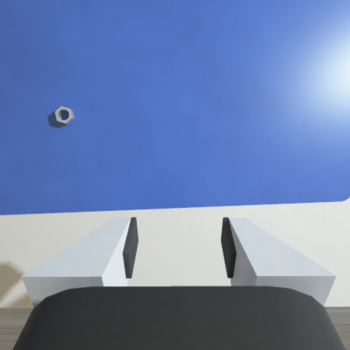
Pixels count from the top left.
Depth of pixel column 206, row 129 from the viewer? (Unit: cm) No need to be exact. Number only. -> 19
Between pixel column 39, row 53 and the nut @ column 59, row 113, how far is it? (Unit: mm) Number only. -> 40
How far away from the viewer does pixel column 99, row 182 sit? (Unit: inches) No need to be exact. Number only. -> 7
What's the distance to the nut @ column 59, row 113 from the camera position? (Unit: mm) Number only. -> 175
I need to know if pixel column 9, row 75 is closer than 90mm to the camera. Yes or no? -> no
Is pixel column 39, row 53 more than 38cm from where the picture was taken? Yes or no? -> no
